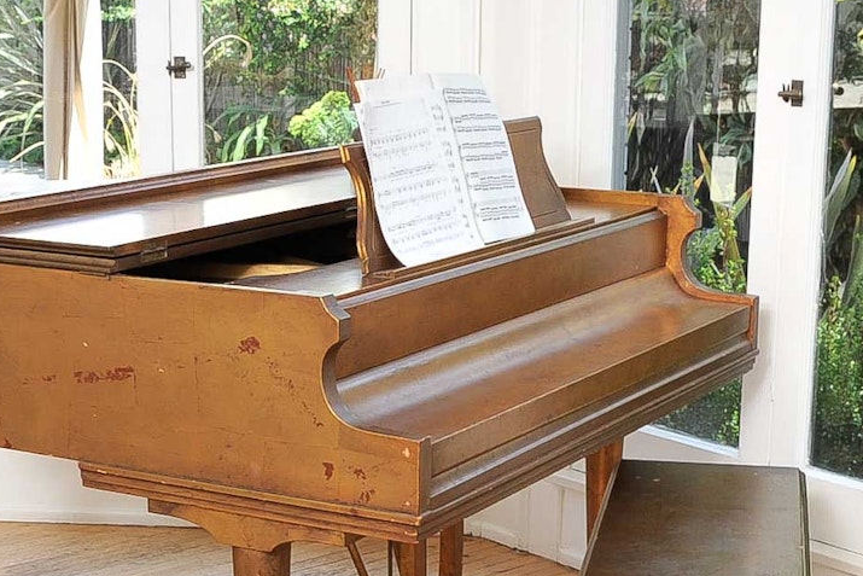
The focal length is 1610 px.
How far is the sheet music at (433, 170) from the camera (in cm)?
265.6
